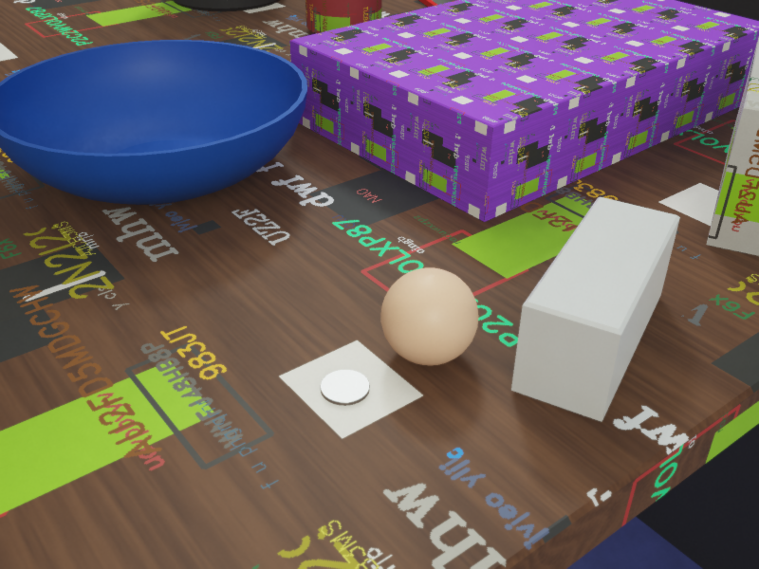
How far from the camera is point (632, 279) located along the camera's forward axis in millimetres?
316

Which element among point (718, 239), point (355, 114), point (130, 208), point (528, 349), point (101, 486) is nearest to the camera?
point (101, 486)

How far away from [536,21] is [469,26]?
0.05 m

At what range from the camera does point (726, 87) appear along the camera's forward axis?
553mm

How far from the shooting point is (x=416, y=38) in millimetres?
524

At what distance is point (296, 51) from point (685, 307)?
0.942ft

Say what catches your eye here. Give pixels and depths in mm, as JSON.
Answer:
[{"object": "block", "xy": [593, 307], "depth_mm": 300}, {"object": "bowl", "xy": [150, 118], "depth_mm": 527}]

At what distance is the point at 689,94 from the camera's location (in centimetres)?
52.4

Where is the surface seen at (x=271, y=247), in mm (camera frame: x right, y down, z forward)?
(-55, -19, 417)

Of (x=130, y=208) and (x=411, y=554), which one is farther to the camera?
(x=130, y=208)

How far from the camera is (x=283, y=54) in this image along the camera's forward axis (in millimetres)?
664

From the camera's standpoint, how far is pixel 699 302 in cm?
38.1

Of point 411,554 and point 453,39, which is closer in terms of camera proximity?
point 411,554

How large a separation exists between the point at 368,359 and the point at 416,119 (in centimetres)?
16.6

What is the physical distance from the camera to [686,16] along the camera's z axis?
1.871 ft

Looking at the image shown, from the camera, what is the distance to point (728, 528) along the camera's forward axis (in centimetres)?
117.5

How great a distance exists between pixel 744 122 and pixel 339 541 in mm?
270

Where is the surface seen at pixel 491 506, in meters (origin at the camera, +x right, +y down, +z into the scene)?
(0.038, 0.076, 0.279)
